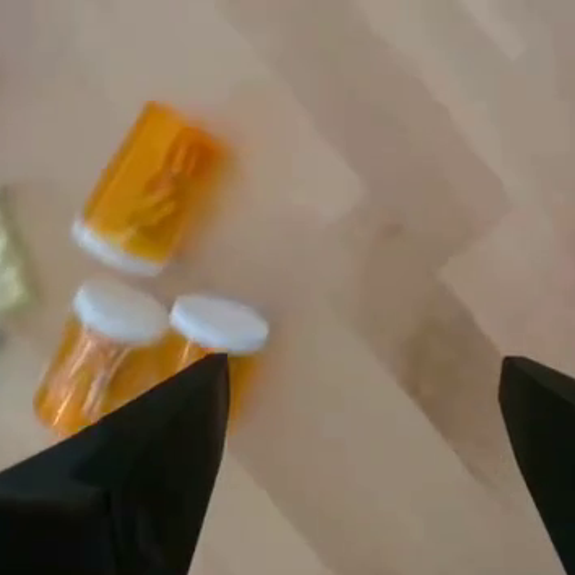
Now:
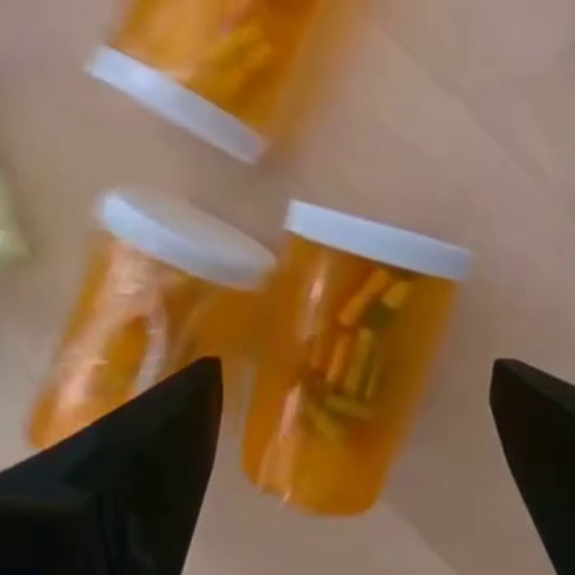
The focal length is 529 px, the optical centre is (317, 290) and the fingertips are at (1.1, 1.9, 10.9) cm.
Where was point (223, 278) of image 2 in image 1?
[135, 343]
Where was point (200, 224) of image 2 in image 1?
[128, 307]
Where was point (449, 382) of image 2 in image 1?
[267, 401]
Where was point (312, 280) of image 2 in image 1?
[183, 346]
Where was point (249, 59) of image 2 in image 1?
[161, 211]
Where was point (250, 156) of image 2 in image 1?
[154, 273]
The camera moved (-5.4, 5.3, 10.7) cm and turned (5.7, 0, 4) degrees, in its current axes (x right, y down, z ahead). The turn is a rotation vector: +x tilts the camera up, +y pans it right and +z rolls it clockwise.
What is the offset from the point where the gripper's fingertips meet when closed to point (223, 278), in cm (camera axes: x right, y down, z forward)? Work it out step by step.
Match in image 1: (135, 343)
Lens distortion: small
With the camera's turn undone = (135, 343) rotated by (-5.7, 0, -4) degrees = (138, 410)
Disparity in y = 410 - 278 = 132 px
Pixels from centre = 410 - 290 = 120 px
Depth = (focal length * move down - pixels from centre * move ahead) / disparity = (529 * 5.3 - 120 * 10.7) / 132 = (2803.7 - 1284) / 132 = 1519.7 / 132 = 11.5 cm
Right of the camera = (x - centre x) * depth / focal length = (223 - 317) * 11.5 / 529 = -2.0 cm
Down from the camera = (y - centre y) * depth / focal length = (278 - 290) * 11.5 / 529 = -0.3 cm
From the fingertips = (right, down, depth) - fingertips = (-2.0, -0.3, 11.5) - (1.1, 1.9, 10.9) = (-3.1, -2.2, 0.6) cm
Between the fingers? maybe
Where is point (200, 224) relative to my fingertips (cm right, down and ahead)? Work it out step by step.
Match in image 1: (128, 307)
Lens distortion: small
With the camera's turn undone = (128, 307) rotated by (-5.7, 0, -4) degrees = (130, 373)
Disparity in y = 373 - 224 = 149 px
Pixels from centre = 373 - 290 = 83 px
Depth = (focal length * move down - pixels from centre * move ahead) / disparity = (529 * 5.3 - 83 * 10.7) / 149 = (2803.7 - 888.1) / 149 = 1915.6 / 149 = 12.9 cm
Right of the camera = (x - centre x) * depth / focal length = (200 - 317) * 12.9 / 529 = -2.9 cm
Down from the camera = (y - centre y) * depth / focal length = (224 - 290) * 12.9 / 529 = -1.6 cm
From the fingertips = (right, down, depth) - fingertips = (-2.9, -1.6, 12.9) - (1.1, 1.9, 10.9) = (-4.0, -3.5, 2.0) cm
Between the fingers? no
